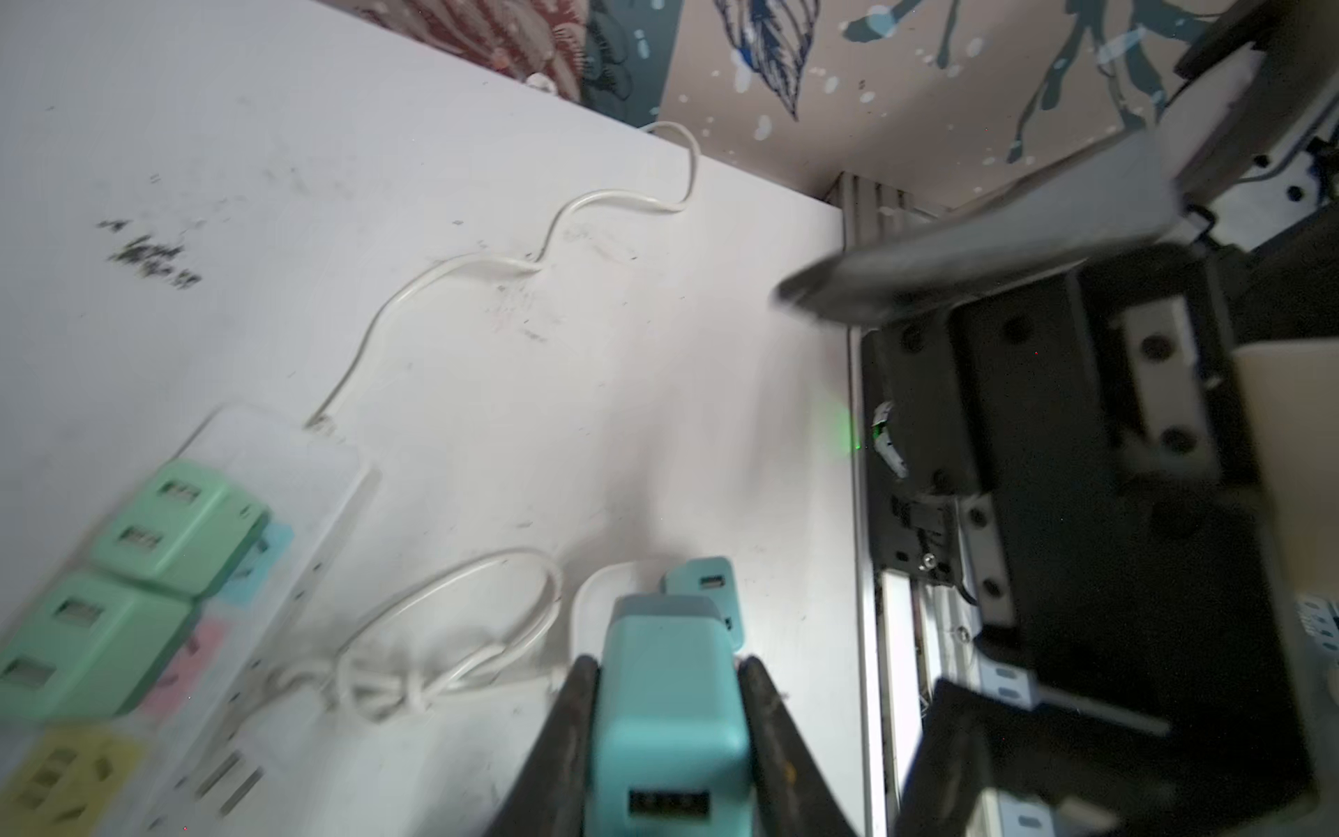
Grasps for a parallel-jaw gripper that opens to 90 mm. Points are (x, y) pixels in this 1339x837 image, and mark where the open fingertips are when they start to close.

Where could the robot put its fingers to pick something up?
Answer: [[473, 701], [598, 657]]

